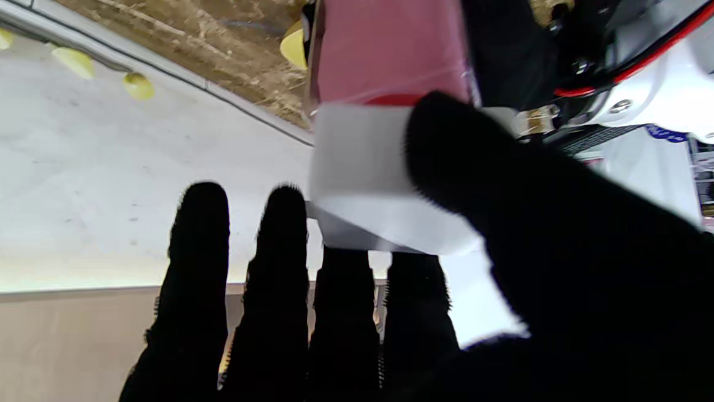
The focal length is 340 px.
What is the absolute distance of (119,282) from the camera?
1.227 ft

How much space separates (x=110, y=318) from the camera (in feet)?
1.193

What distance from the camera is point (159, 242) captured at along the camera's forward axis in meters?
0.422

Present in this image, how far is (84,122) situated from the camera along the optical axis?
38.5 cm

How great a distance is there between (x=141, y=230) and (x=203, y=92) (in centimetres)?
26.8

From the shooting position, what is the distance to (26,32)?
1.191 ft

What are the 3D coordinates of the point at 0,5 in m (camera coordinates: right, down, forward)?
(-0.401, -0.220, 0.348)

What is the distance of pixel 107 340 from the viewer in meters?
0.357

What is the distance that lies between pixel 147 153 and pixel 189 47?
6.81 inches

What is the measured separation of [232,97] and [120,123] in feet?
0.721

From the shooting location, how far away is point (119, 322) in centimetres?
37.0

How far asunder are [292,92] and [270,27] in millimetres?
166

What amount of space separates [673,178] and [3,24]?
278.7 cm

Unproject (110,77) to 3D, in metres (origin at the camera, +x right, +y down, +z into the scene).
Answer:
(-0.332, -0.166, 0.431)

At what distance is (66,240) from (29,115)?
0.142 m

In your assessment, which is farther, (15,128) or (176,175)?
(176,175)

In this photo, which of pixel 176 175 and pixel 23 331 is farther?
pixel 176 175

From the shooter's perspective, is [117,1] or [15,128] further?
[117,1]

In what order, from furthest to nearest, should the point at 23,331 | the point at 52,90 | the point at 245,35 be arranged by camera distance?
the point at 245,35, the point at 52,90, the point at 23,331

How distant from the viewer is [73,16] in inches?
16.33

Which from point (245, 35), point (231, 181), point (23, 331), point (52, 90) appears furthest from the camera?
point (231, 181)

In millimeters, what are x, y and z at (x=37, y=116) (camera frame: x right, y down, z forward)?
(-349, -92, 345)

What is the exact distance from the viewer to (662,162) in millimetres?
2014
